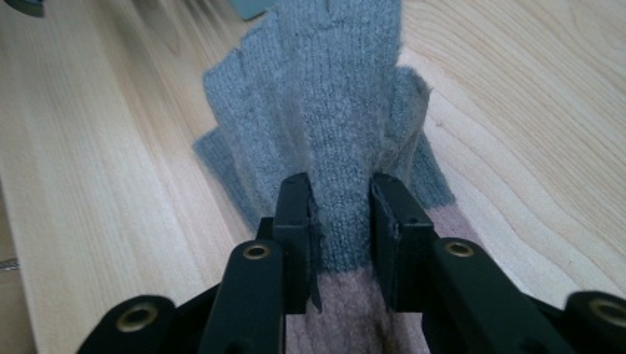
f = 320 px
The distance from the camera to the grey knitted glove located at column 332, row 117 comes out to 9.0 cm.
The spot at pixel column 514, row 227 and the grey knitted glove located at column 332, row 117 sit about 12.3 cm from each other.
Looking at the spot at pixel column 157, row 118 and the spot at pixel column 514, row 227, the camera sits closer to the spot at pixel column 514, row 227.
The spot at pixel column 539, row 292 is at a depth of 14.6 cm.
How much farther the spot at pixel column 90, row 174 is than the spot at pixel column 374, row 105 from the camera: 9.1 cm.
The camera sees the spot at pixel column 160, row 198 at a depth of 17.5 cm.
